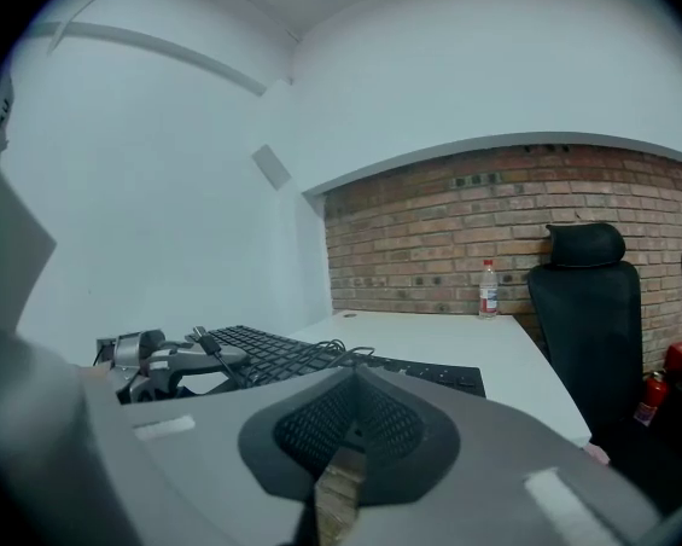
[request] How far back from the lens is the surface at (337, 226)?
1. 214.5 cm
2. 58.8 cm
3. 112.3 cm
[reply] 3
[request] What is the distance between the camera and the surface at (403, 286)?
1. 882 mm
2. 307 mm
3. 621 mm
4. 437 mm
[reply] 1
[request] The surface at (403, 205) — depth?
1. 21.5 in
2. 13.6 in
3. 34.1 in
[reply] 3
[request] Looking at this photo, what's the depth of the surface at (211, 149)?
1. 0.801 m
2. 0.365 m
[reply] 1
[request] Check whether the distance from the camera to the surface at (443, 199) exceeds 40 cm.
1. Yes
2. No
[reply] 1
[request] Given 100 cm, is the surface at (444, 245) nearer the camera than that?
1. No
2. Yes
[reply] 2
